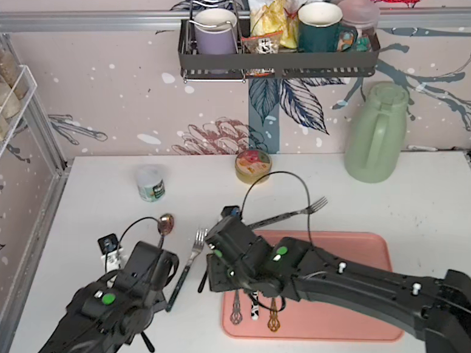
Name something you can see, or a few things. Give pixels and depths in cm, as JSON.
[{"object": "small white jar", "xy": [151, 179], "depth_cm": 111.2}, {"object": "green plastic jug", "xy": [373, 147], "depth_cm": 103.1}]
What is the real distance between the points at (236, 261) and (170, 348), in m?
0.335
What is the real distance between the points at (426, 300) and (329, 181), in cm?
71.8
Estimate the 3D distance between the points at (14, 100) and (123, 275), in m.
0.481
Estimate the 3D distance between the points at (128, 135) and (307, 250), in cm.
78.0
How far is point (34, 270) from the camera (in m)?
1.023
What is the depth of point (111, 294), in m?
0.558
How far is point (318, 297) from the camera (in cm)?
59.0
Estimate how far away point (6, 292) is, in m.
1.027
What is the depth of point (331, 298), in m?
0.574
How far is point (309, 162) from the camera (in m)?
1.228
